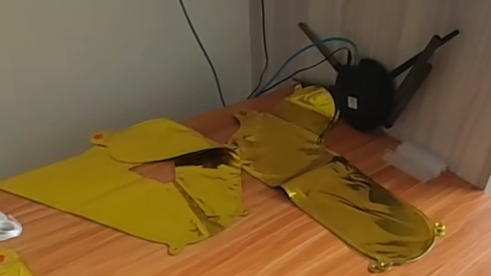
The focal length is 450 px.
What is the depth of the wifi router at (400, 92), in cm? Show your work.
Endpoints: (298, 25), (459, 32)
Actual size ≈ 26.4 cm
Size in pixels = √((459 - 298)² + (32 - 25)²) = 161 px
Distance = focal length × actual size / size in pixels = 450 × 26.4 / 161 = 73.8 cm
